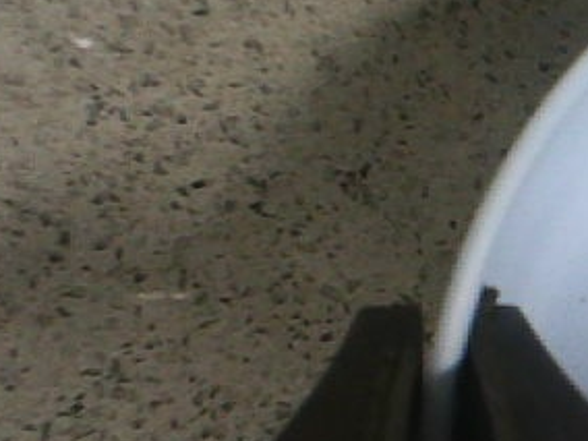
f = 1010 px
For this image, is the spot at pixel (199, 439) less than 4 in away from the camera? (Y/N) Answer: N
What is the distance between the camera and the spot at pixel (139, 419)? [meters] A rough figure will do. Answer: 0.20 m
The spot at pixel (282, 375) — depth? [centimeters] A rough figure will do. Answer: 21 cm
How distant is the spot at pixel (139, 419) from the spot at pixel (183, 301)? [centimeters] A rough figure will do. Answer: 2 cm
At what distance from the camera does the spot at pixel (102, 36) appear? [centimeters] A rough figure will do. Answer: 21 cm
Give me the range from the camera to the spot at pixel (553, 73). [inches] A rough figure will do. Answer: 8 in
